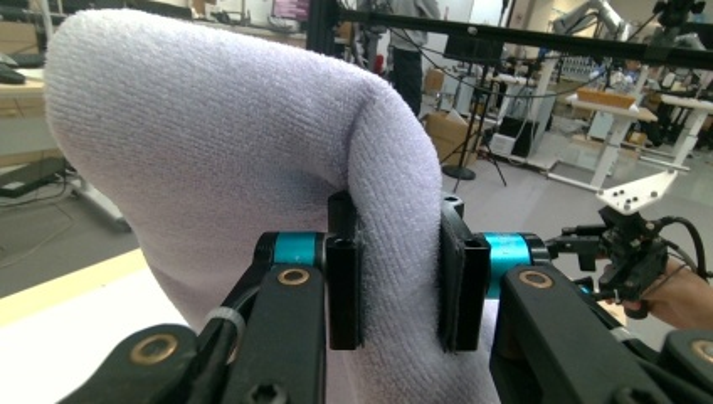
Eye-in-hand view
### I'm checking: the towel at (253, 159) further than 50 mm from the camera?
Yes.

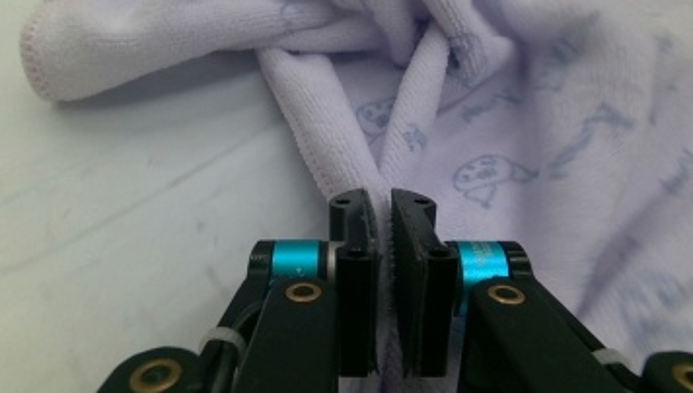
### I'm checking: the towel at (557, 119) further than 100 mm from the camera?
Yes.

